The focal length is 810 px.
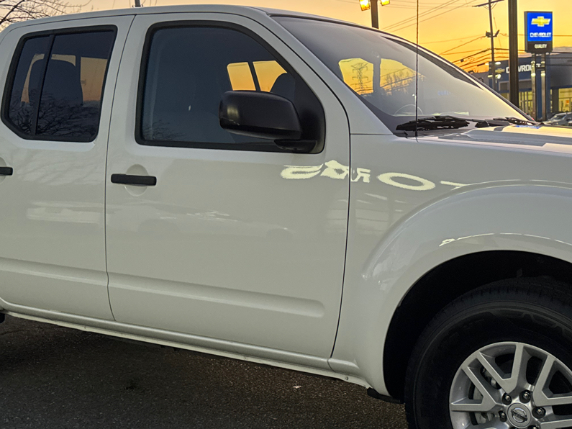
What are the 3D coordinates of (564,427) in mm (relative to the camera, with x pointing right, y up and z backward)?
(917, -700, -2579)

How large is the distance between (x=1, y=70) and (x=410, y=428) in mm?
2806

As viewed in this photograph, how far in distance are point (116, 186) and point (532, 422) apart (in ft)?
6.61

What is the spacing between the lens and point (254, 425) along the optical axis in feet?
12.7

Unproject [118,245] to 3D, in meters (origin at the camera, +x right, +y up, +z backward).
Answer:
(-0.73, -0.14, -3.63)

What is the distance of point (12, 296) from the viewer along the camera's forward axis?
165 inches

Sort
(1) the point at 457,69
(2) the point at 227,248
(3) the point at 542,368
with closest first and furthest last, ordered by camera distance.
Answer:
(3) the point at 542,368 < (2) the point at 227,248 < (1) the point at 457,69

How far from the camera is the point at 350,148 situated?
9.90ft

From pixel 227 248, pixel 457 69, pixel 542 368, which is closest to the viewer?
pixel 542 368

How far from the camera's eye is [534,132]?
10.8 feet

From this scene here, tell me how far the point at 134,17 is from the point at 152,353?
2.25 m

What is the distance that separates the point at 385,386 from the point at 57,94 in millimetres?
2189

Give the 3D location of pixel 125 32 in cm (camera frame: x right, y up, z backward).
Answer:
(-72, 82, -379)

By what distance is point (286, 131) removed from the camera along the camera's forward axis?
3.01 metres

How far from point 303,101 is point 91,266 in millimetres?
1312

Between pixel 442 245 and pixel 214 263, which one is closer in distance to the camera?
pixel 442 245

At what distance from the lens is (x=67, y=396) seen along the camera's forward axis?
14.5 ft

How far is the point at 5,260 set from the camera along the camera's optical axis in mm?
4140

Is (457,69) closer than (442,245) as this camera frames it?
No

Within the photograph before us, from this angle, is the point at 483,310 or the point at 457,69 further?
the point at 457,69

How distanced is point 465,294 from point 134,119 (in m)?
1.69

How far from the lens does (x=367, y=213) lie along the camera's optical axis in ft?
9.69

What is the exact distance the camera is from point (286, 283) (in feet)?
10.3
